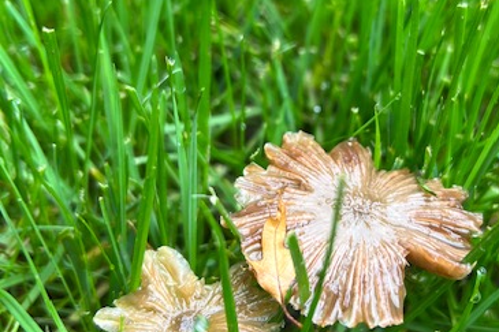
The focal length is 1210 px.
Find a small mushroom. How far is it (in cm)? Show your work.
Location: (361, 226)
Opposite edges: (238, 182), (470, 269)
Size in the image = sqrt((470 - 238)**2 + (269 - 182)**2) = 248 px
True size ~ 4.4 cm
Depth = focal length * true size / size in the image = 1210 * 4.4 / 248 = 21.5 cm
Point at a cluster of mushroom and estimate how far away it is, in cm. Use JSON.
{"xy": [332, 250], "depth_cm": 20.7}
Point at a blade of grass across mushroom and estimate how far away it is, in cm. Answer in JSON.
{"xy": [312, 308], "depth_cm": 19.6}
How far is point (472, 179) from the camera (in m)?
0.232
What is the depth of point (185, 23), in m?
0.268
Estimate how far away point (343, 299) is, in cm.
20.5
